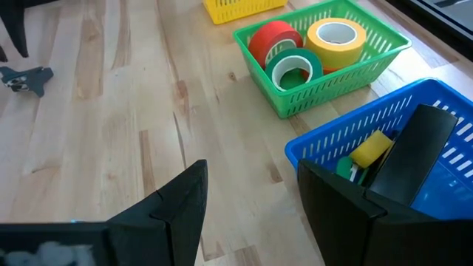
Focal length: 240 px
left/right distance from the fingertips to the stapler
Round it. right by 12 centimetres
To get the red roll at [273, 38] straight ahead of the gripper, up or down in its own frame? up
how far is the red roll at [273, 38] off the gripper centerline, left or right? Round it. right by 3 centimetres
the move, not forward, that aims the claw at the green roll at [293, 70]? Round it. right by 6 centimetres; up by 2 centimetres
